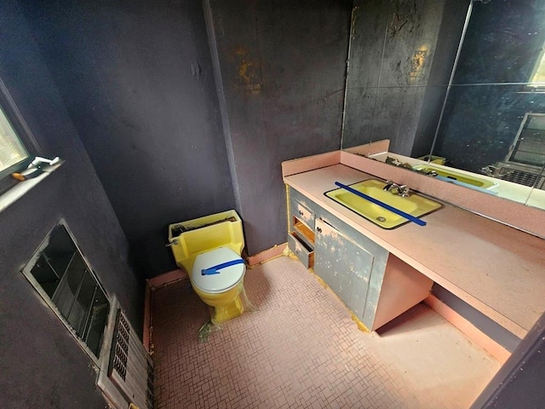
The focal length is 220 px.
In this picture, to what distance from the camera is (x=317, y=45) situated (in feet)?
4.82

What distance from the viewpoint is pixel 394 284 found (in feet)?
3.94

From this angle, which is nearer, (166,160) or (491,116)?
(491,116)

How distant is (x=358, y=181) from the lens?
62.2 inches

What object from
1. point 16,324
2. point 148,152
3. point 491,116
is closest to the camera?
point 16,324

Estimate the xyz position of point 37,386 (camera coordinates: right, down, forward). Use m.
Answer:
(-0.56, 0.43, 0.52)

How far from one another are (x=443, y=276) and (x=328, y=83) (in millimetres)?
1424

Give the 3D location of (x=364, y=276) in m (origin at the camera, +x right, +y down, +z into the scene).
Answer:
(0.51, 0.40, 1.23)

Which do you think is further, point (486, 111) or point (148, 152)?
point (148, 152)

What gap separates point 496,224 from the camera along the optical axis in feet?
3.38

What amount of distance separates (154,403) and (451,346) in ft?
5.68

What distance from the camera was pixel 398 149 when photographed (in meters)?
1.47

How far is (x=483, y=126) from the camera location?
1028 millimetres

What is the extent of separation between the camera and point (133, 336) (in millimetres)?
1141

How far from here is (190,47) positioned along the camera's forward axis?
51.4 inches

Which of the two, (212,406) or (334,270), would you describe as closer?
(212,406)

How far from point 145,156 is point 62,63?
565mm

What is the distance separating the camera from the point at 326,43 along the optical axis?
1483 mm

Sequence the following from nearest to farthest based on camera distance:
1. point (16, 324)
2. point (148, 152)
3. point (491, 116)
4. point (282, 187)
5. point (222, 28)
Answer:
point (16, 324), point (491, 116), point (222, 28), point (148, 152), point (282, 187)

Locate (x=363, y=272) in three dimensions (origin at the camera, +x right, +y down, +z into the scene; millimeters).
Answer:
(507, 379, 1229)

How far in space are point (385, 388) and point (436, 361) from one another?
37 cm

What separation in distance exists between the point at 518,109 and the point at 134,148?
6.46 feet

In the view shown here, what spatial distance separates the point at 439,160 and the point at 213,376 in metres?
1.78
